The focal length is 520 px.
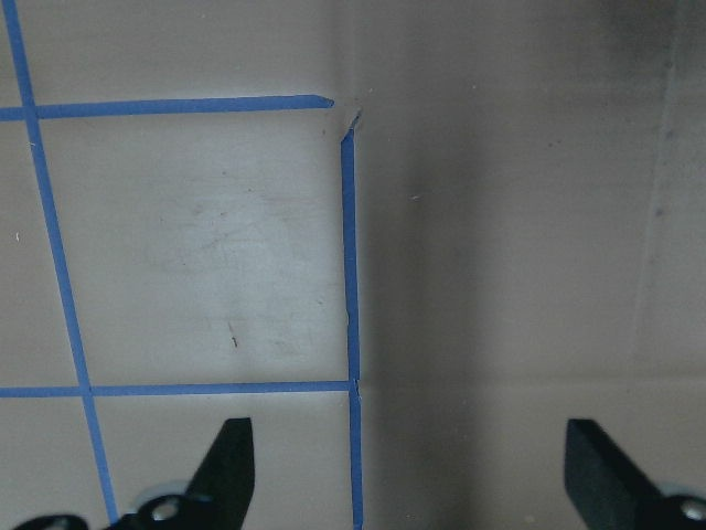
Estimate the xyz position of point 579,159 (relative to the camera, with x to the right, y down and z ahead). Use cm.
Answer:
(16.6, -8.0, 39.3)

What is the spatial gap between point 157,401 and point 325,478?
0.559 ft

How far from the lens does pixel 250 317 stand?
1.429 ft

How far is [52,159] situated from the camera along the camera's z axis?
396 millimetres

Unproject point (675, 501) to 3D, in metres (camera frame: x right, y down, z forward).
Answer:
(0.058, 0.044, 0.096)

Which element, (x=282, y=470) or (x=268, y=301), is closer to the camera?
(x=268, y=301)

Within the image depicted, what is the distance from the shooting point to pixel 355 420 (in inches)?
18.27

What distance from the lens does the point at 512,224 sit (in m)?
0.409

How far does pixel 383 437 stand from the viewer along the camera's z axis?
0.471 metres

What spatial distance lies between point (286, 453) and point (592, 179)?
1.162 feet

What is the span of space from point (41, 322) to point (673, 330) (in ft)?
1.762

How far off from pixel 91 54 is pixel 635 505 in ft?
1.378

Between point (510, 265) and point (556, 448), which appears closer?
point (510, 265)

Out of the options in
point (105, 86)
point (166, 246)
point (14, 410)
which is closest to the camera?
point (105, 86)

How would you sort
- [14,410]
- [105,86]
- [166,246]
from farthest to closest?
[14,410], [166,246], [105,86]

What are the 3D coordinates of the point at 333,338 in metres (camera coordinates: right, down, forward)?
(-0.024, 0.063, 0.441)

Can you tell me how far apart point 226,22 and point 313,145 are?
0.104m

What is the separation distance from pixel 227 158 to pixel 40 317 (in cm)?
21.6

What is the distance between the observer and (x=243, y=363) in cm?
44.8

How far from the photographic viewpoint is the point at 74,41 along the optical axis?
37.0 centimetres

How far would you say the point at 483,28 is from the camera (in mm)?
366

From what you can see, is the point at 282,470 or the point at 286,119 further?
the point at 282,470

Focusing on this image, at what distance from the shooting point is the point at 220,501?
10.2 cm
